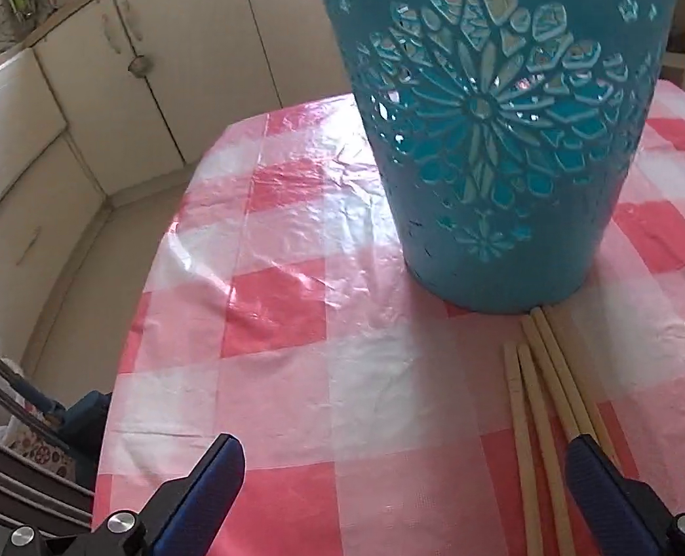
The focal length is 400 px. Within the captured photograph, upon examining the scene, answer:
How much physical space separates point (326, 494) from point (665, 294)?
18.1 cm

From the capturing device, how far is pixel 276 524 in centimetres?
12.7

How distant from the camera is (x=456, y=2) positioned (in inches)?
3.06

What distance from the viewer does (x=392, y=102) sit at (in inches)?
4.59

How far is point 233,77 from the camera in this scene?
1.031m

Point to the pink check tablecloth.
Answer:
(299, 371)

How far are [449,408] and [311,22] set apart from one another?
3.530 feet

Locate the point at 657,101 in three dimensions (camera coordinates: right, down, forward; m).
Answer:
(0.298, -0.190, 0.281)

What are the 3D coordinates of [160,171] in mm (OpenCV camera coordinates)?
(-628, -372, 1253)

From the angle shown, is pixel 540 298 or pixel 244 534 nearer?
pixel 244 534

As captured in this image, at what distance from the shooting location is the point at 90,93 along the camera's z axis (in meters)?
0.998

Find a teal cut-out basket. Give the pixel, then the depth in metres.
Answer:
(502, 129), 0.101 metres

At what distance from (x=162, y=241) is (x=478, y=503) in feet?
0.822

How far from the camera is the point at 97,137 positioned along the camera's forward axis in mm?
1120

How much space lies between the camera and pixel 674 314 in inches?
5.58

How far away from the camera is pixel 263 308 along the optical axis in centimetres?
20.4

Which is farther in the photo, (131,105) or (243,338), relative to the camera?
(131,105)

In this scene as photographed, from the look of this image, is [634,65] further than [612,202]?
No

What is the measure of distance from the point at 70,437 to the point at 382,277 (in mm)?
555
